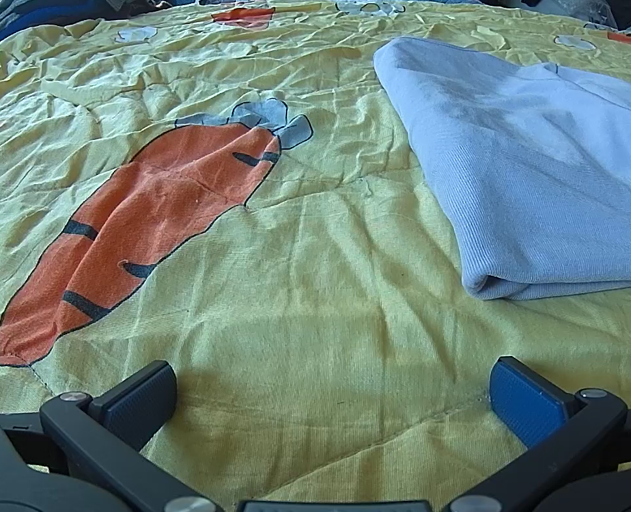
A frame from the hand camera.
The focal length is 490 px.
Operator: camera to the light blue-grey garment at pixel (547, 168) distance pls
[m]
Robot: 0.197 m
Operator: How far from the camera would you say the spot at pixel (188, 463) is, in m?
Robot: 0.131 m
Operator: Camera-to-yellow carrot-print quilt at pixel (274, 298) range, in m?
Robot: 0.182 m
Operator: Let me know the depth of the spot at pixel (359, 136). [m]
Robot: 0.287 m
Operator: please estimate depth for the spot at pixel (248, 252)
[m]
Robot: 0.202 m
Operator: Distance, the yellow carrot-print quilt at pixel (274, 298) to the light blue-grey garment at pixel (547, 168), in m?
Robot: 0.131 m
